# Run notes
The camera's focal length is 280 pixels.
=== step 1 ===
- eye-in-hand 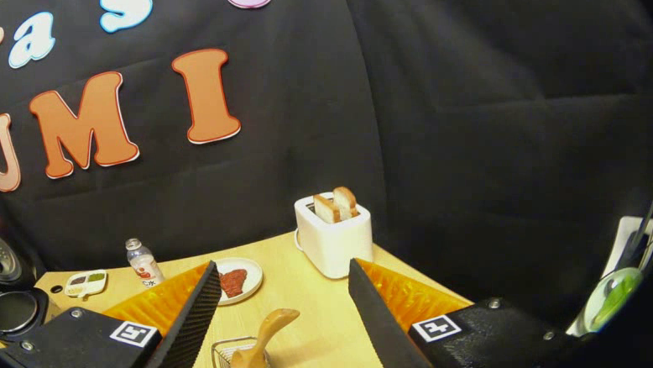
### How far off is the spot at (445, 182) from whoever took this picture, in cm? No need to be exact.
Maybe 76 centimetres.

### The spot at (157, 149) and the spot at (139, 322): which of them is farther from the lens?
The spot at (157, 149) is further.

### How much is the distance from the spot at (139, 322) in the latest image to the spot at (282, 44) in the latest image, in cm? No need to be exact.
My estimate is 85 centimetres.

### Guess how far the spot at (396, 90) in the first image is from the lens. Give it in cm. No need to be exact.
Roughly 80 centimetres from the viewpoint.

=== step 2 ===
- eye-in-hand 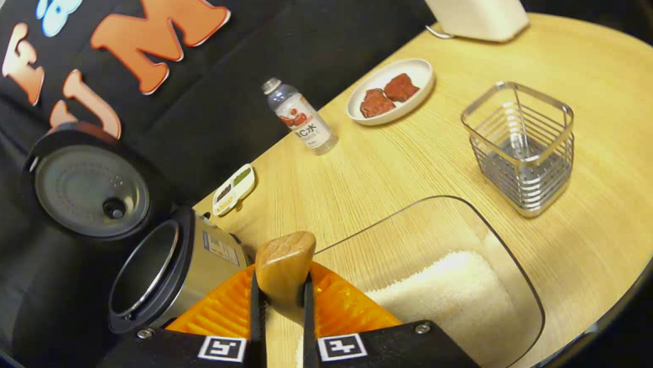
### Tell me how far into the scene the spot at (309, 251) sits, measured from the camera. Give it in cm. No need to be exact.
Depth: 12 centimetres.

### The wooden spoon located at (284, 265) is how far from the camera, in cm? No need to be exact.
11 centimetres or so.

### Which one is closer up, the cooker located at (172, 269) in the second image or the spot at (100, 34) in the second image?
Should be the cooker located at (172, 269) in the second image.

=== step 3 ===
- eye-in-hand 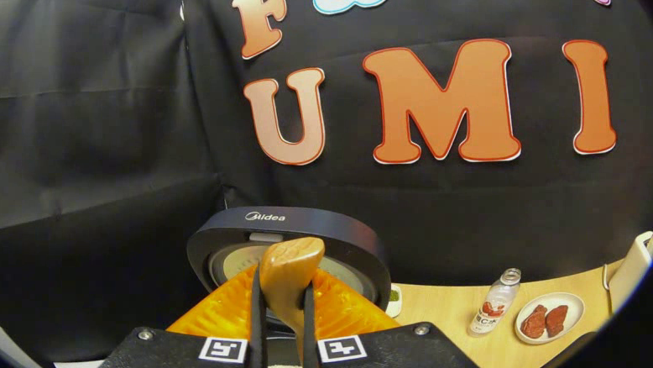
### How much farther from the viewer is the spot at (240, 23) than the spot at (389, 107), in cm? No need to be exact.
About 10 centimetres further away.

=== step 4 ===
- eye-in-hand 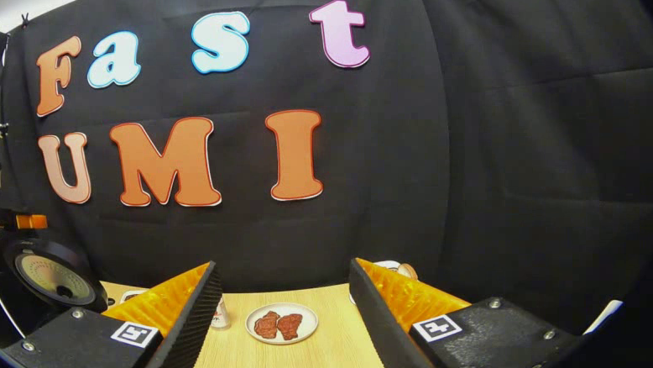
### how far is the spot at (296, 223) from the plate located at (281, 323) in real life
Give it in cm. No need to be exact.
Best guess: 36 centimetres.

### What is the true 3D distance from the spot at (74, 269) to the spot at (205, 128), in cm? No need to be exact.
roughly 56 centimetres

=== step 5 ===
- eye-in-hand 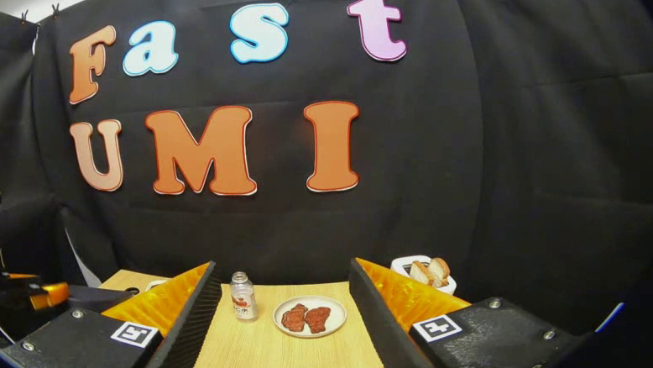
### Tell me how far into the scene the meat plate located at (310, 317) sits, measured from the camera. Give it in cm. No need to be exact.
It's 66 centimetres away.

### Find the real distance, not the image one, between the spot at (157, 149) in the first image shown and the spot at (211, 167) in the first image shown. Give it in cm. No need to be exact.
Roughly 17 centimetres.

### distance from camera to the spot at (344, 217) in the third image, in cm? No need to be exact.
23 centimetres or so.

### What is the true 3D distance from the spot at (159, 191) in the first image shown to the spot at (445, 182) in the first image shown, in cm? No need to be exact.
That's roughly 84 centimetres.

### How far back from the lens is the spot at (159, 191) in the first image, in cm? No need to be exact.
Looks like 67 centimetres.

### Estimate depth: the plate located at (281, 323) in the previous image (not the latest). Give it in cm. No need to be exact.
Close to 66 centimetres.

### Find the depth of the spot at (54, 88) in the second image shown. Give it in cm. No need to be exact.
47 centimetres from the camera.

